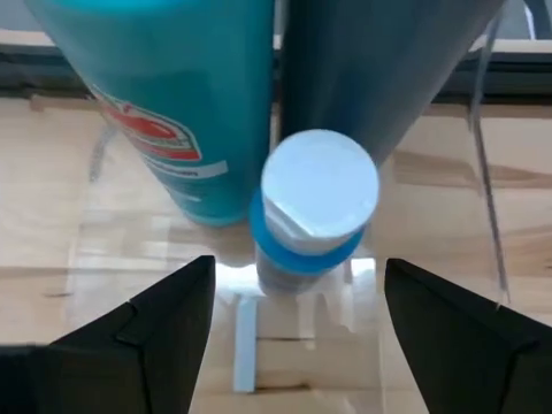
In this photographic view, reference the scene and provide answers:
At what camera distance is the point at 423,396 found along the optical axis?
0.086m

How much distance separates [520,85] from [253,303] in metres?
0.183

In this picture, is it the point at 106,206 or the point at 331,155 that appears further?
the point at 106,206

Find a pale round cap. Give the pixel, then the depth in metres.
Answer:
[317,207], 0.082 metres

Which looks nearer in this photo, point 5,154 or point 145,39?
point 145,39

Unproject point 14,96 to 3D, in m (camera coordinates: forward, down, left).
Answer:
(0.206, -0.063, 0.149)

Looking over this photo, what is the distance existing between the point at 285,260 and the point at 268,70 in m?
0.049

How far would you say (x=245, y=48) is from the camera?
0.075 metres

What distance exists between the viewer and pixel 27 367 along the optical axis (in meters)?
0.034

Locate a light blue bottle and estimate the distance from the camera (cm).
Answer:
(168, 104), 8.0 cm

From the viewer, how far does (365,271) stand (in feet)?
0.603

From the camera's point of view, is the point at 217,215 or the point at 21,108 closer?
the point at 217,215

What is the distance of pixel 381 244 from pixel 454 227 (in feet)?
0.129

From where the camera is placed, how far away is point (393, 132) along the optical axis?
11.5 centimetres

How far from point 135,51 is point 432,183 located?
0.172 m

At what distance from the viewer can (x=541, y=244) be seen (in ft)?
0.623

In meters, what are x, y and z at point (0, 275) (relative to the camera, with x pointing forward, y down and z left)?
(0.179, 0.034, 0.136)

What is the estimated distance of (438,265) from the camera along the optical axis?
7.31 inches

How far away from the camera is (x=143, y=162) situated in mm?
197
